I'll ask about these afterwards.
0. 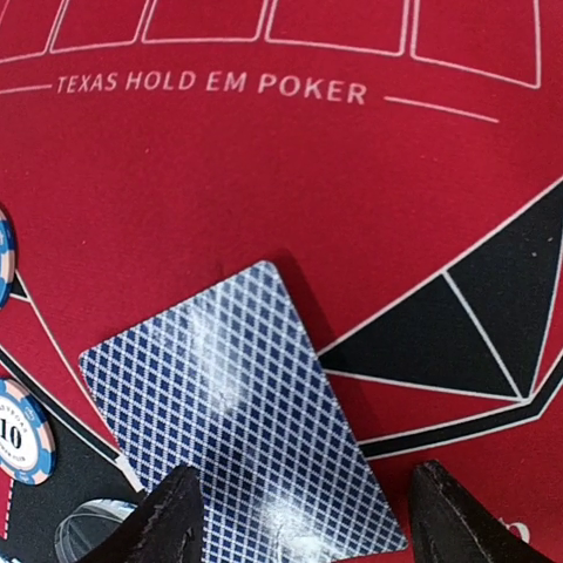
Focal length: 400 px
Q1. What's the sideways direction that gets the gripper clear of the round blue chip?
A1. Right.

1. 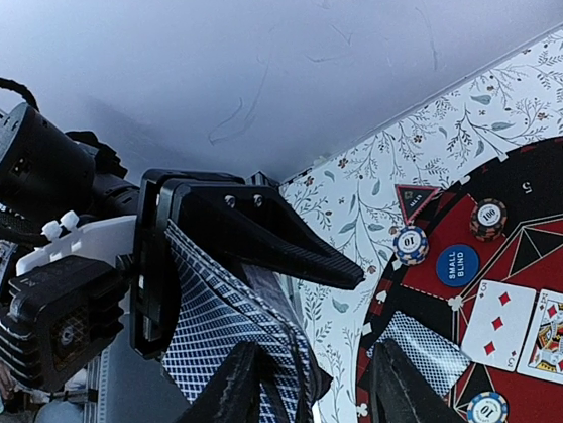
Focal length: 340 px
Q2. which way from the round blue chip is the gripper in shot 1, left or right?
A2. Left.

